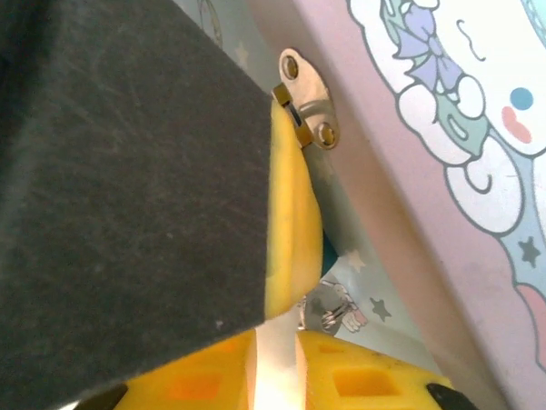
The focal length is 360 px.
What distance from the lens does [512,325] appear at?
6.0 centimetres

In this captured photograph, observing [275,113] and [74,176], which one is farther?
[275,113]

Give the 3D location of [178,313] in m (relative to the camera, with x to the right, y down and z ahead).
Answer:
(-0.010, 0.012, 0.039)

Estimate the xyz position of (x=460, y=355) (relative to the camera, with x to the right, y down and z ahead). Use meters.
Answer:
(0.034, 0.027, 0.063)

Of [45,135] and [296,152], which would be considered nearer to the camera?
[45,135]

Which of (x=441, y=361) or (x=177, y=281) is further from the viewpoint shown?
(x=441, y=361)

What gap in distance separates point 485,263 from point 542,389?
0.077 ft

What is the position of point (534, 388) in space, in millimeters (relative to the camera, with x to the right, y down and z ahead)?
(45, 31, 59)

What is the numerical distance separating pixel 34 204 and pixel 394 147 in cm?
5.2

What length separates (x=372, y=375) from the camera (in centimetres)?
7.0

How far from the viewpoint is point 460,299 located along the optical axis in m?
0.060

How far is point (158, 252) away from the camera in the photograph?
0.130 ft

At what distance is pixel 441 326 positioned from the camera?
6.4cm

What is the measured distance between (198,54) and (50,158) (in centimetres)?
2.6

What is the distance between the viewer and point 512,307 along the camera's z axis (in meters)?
0.061

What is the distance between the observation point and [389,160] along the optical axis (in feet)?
0.199

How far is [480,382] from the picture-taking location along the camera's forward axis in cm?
6.2

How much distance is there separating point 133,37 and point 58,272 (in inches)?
1.15

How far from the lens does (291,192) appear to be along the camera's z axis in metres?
0.056

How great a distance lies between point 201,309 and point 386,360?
1.85 inches

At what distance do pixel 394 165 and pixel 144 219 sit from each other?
41 mm
